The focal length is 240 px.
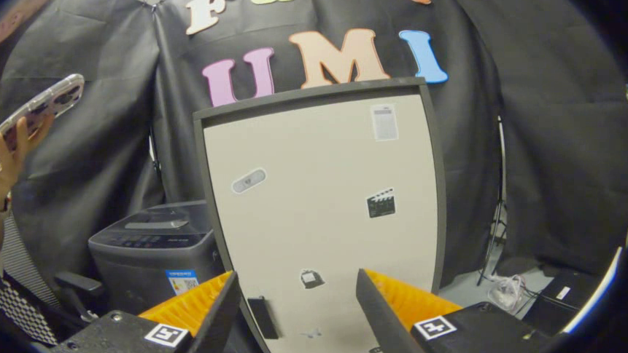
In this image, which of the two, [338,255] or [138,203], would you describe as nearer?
[338,255]

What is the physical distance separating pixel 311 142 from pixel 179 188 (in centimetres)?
83.2

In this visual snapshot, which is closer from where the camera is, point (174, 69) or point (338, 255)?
point (338, 255)

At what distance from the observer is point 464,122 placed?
0.784 meters

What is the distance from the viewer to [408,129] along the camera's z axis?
0.272 meters

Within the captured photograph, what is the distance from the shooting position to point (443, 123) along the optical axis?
2.588 feet

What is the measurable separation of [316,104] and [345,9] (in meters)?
0.854

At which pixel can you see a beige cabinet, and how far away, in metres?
(323, 227), 0.283 metres

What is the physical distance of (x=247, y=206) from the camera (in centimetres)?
28.3

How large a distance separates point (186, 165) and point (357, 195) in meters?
0.823

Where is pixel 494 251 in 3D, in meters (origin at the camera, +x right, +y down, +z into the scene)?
(0.921, 0.429, 0.895)

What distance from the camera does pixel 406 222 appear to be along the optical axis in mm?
279

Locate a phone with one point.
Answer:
(35,113)

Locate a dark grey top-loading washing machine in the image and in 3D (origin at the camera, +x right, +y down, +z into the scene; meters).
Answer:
[155, 255], at (-0.273, 0.160, 0.329)

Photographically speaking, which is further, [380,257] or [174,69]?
[174,69]

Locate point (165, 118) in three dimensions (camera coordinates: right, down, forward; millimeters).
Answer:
(-619, -285, 841)

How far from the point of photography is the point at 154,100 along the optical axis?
842 mm

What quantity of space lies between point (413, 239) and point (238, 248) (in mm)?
228

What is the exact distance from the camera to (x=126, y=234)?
40.9cm

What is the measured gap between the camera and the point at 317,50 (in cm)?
77.0

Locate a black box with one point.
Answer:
[564, 295]
